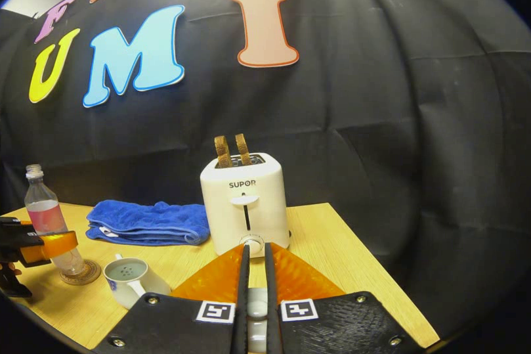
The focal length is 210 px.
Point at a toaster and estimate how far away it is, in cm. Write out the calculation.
Pixel: (243, 190)
Endpoints: (206, 210), (285, 201)
Size in pixels = sqrt((285 - 206)^2 + (210 - 201)^2) = 80 px
True size: about 11.4 cm
Distance from the camera = focal length * true size / size in pixels = 210 * 11.4 / 80 = 29.9 cm
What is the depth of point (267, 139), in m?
0.51
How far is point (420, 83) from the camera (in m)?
0.32
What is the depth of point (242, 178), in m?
0.27
